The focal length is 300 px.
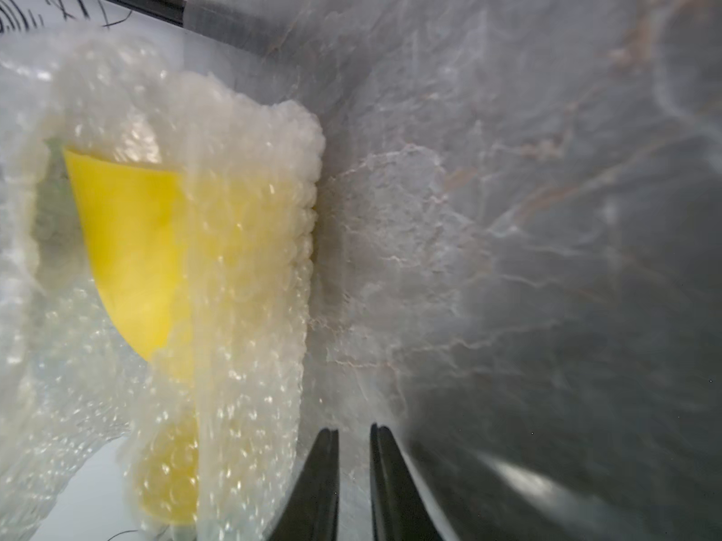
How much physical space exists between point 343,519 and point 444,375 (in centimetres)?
9.2

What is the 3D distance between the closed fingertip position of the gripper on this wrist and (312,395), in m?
0.059

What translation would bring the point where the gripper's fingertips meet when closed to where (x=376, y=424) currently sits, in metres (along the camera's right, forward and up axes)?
(0.007, 0.009, 0.001)

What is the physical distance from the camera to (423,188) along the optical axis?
3.45 inches

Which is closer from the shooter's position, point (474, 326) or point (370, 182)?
point (474, 326)

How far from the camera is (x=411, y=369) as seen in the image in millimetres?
94

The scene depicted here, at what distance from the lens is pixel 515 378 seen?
6.9 centimetres

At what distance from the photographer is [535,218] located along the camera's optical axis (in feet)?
0.209

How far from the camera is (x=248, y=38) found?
21.2 centimetres

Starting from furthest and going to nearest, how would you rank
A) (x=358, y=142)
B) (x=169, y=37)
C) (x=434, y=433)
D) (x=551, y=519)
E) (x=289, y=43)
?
(x=169, y=37) → (x=289, y=43) → (x=358, y=142) → (x=434, y=433) → (x=551, y=519)

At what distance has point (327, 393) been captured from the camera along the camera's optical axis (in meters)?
0.138

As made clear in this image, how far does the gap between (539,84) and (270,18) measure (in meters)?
0.180

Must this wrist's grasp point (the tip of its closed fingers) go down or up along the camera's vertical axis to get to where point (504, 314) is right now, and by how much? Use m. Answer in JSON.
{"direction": "up", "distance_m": 0.041}

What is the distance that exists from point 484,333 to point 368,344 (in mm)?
48

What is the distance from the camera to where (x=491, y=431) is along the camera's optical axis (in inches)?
2.90

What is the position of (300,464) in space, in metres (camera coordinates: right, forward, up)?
(-0.033, 0.162, -0.097)

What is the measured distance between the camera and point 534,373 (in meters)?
0.065

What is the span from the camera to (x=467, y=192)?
76 mm

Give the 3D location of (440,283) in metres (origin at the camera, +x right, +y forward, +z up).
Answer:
(0.022, 0.084, -0.003)

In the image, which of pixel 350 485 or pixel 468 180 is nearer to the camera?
pixel 468 180

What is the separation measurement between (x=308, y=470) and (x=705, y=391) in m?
0.075

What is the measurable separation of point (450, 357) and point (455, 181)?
44mm

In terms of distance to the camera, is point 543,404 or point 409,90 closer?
point 543,404

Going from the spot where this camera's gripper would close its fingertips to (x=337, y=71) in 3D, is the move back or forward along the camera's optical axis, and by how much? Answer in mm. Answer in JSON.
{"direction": "forward", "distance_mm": 26}

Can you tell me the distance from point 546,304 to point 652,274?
17mm

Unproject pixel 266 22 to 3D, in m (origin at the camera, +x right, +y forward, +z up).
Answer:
(-0.058, 0.183, 0.141)

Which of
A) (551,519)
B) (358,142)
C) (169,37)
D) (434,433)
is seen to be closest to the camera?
(551,519)
